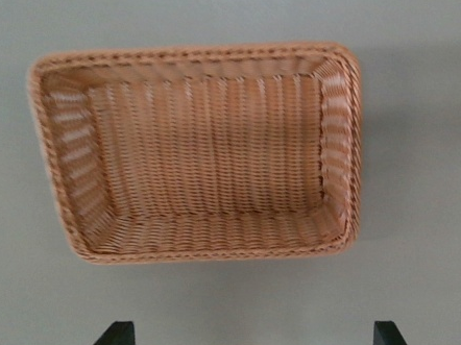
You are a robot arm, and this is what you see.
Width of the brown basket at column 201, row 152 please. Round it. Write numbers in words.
nine inches
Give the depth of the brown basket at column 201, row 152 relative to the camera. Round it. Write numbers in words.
twenty inches
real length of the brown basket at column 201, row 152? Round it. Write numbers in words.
thirteen inches
